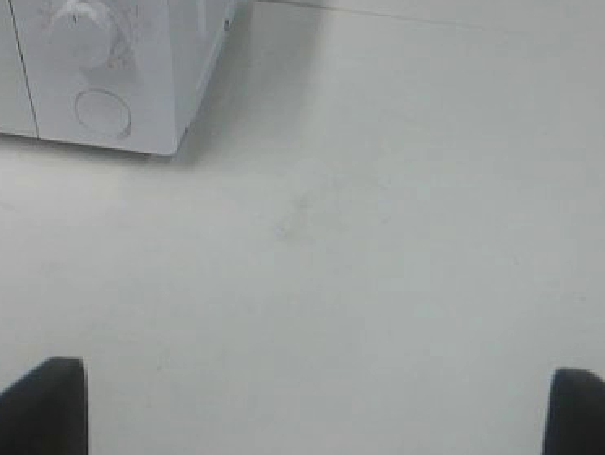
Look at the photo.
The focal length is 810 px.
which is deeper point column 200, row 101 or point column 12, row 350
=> point column 200, row 101
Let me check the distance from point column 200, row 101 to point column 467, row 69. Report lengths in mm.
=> 221
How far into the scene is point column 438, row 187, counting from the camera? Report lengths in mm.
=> 548
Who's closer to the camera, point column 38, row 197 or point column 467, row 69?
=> point column 38, row 197
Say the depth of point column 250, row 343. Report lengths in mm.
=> 453
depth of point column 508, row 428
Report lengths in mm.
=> 422
